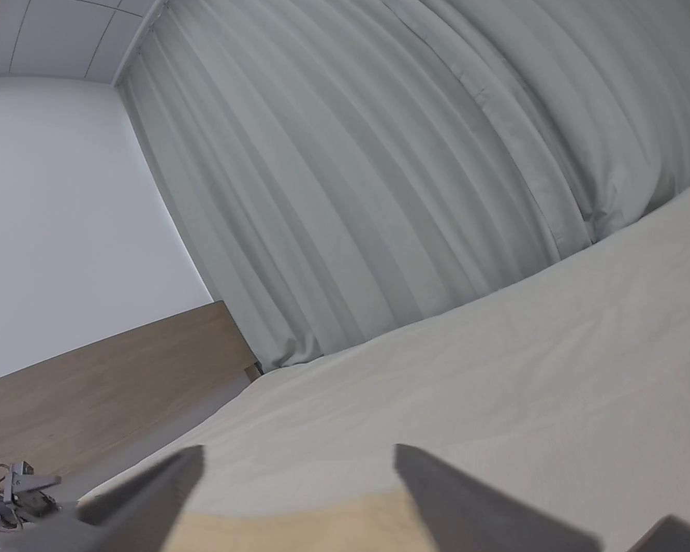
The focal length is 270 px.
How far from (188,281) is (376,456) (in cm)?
134.6

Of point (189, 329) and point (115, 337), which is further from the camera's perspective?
point (189, 329)

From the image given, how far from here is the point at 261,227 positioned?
1.166 meters

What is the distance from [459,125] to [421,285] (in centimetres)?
56.1

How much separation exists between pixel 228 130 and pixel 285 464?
1389mm

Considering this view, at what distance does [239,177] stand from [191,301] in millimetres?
681

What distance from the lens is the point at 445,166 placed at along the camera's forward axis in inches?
34.42

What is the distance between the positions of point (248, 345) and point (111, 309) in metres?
0.706

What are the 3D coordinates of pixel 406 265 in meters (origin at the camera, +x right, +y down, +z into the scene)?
(0.218, -0.038, 0.968)

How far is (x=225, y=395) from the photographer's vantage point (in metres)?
1.087

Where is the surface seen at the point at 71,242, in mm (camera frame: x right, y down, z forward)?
(-1245, -206, 854)

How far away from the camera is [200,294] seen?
4.325ft

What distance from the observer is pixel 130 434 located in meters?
0.673

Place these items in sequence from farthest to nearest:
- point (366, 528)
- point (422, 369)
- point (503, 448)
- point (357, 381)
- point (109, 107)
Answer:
1. point (109, 107)
2. point (357, 381)
3. point (422, 369)
4. point (503, 448)
5. point (366, 528)

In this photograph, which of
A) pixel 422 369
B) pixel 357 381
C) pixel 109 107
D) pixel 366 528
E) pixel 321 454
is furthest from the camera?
pixel 109 107

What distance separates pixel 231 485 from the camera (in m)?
0.353

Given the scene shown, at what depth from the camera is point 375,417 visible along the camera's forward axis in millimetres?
426

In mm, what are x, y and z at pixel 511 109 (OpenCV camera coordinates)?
(520, -512, 706)

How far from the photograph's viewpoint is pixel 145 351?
0.892 metres

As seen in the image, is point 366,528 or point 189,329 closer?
point 366,528

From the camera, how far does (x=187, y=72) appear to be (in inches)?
46.50

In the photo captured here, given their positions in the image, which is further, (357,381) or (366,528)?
(357,381)

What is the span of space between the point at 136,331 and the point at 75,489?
66.6cm
